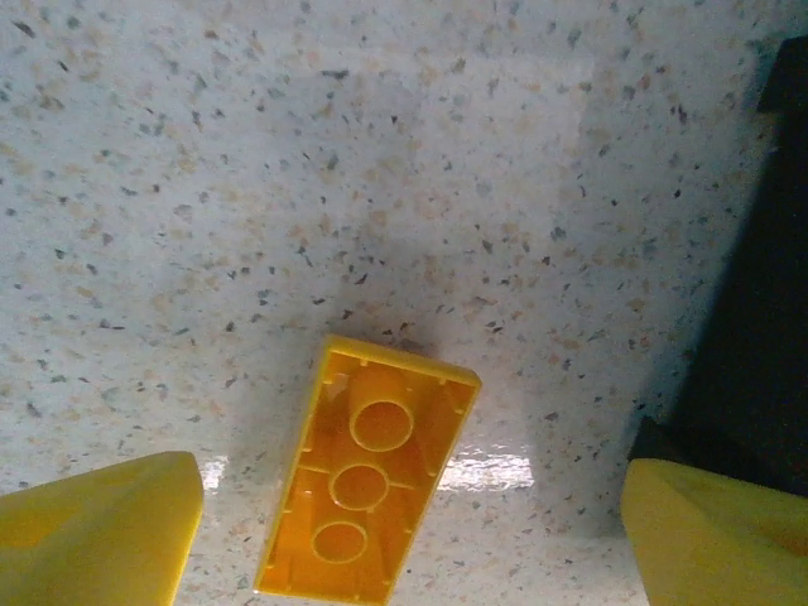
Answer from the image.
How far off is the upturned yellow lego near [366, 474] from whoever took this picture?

The z-distance from the camera to the upturned yellow lego near [366, 474] is 106 millimetres.

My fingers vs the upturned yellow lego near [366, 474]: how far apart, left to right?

In the left-right direction, the upturned yellow lego near [366, 474] is displaced from the claw by 10 millimetres to the left.

